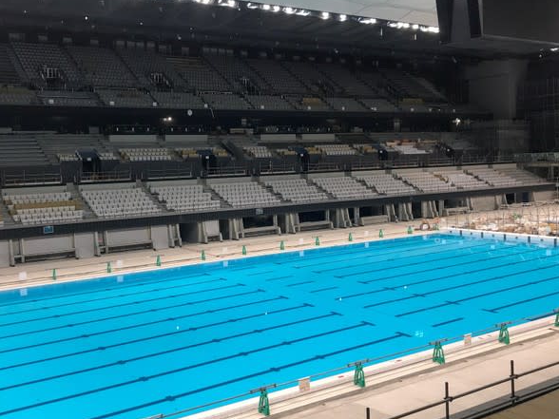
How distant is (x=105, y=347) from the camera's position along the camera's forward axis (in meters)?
10.7

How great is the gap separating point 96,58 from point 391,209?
1687cm

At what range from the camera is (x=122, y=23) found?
26632 mm

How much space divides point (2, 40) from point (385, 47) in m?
20.7

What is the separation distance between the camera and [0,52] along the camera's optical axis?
86.6ft

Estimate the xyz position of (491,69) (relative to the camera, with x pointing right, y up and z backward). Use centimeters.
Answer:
(1441, 950, -3923)

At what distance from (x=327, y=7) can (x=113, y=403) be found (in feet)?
59.6

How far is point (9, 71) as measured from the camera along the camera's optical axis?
83.4 ft

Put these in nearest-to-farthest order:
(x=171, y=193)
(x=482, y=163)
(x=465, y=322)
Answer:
1. (x=465, y=322)
2. (x=171, y=193)
3. (x=482, y=163)

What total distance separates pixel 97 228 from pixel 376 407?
1589 cm

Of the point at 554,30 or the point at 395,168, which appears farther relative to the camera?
the point at 395,168

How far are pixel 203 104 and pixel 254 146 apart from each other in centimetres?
346

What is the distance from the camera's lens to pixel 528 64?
39.5 metres

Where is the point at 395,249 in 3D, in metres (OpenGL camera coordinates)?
(4.24, -1.46, -20.92)

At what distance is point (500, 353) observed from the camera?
8860mm

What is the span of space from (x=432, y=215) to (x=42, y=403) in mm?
24633

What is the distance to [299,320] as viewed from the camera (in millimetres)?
12120

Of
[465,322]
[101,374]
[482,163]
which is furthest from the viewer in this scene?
[482,163]

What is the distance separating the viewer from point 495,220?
25.2m

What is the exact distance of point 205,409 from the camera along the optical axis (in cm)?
788

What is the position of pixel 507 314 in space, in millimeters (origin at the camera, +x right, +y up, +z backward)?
(4790, -2204, -12176)

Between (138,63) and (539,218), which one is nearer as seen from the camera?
(539,218)
